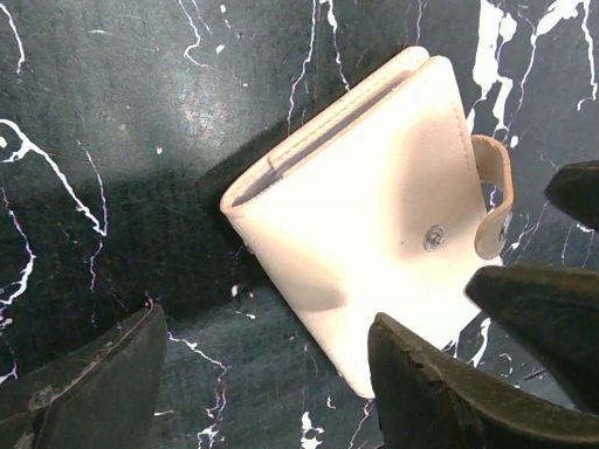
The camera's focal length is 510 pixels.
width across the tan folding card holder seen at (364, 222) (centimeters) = 8.6
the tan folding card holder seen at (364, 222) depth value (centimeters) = 14.9
